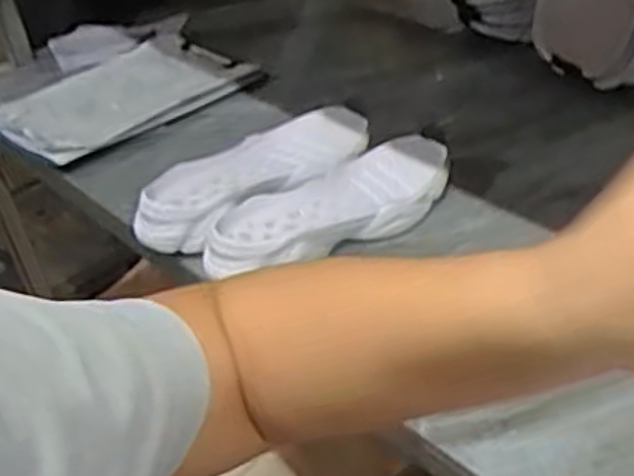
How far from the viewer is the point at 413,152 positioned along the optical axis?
0.897 metres

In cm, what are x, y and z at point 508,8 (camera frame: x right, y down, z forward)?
(24.2, -29.1, 108.0)

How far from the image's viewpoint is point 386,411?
1.140ft

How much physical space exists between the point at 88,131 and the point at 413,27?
0.505 m

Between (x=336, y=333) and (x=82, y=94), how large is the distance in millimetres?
877

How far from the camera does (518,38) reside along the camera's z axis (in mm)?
1123

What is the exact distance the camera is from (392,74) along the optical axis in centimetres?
112.8

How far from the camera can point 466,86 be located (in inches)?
43.10

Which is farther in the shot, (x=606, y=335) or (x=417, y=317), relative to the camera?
(x=417, y=317)

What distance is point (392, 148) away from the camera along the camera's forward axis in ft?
2.930

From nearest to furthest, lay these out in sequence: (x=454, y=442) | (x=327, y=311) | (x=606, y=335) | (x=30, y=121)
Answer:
(x=606, y=335) → (x=327, y=311) → (x=454, y=442) → (x=30, y=121)

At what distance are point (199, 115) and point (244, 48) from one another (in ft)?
0.746

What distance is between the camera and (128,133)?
1011 mm

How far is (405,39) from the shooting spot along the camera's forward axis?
1217 mm

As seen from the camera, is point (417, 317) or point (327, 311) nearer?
point (417, 317)

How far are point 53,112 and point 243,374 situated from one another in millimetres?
810

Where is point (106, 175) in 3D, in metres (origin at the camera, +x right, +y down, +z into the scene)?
(-0.238, -0.071, 0.976)

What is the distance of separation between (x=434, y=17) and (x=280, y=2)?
24.4 centimetres

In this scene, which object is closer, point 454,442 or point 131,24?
point 454,442

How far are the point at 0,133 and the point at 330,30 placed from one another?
499mm

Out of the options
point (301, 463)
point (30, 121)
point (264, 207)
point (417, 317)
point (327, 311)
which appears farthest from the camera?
point (301, 463)

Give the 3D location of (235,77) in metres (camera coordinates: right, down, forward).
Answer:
(-0.106, -0.210, 1.127)

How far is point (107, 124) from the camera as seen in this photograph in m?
1.039
